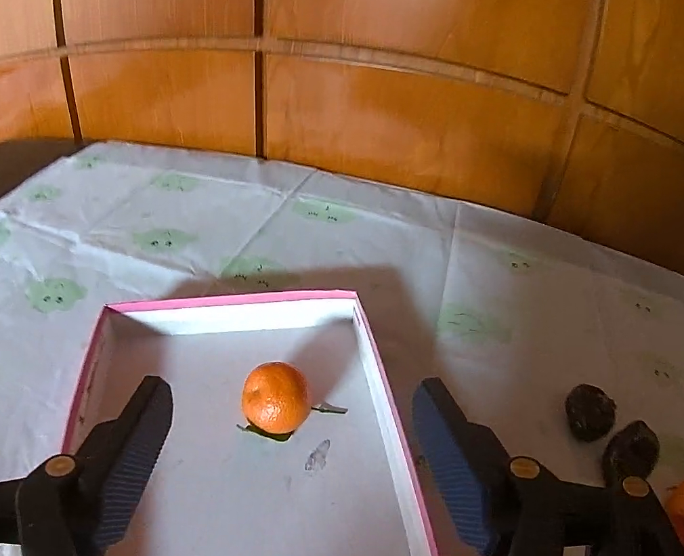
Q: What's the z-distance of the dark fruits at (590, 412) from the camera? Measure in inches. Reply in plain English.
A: Depth: 9.7 inches.
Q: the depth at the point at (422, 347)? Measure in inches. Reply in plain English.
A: 12.0 inches from the camera.
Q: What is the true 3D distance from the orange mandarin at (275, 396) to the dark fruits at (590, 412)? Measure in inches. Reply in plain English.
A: I'd say 8.5 inches.
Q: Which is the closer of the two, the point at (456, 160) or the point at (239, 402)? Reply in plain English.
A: The nearer one is the point at (239, 402).
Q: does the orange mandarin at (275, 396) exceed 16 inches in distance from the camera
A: Nope
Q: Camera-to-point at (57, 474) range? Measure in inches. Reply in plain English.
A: Close to 2.2 inches.
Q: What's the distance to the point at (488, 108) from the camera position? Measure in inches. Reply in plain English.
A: Around 16.9 inches.
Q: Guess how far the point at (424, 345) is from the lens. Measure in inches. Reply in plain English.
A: Depth: 12.1 inches.
